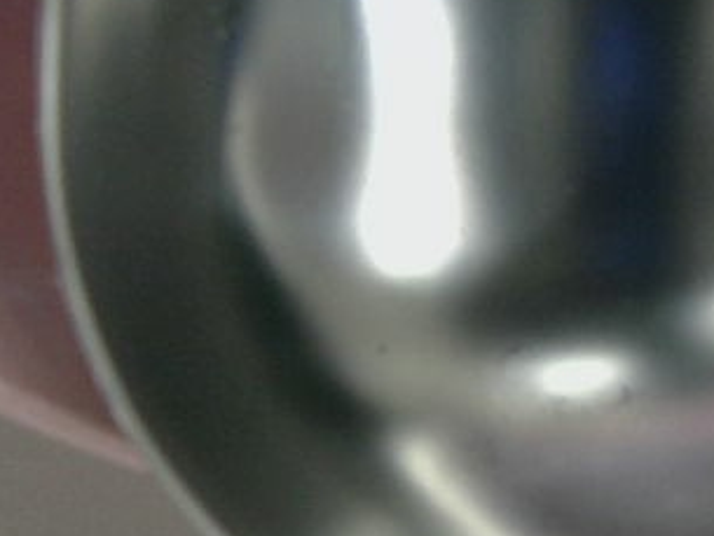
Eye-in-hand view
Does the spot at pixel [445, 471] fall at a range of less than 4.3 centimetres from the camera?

no

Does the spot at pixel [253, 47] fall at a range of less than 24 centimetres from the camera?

yes

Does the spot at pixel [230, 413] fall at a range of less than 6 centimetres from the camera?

no

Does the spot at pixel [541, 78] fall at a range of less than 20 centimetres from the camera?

yes

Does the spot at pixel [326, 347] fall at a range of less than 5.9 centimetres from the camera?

no

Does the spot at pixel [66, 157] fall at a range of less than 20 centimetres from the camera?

yes

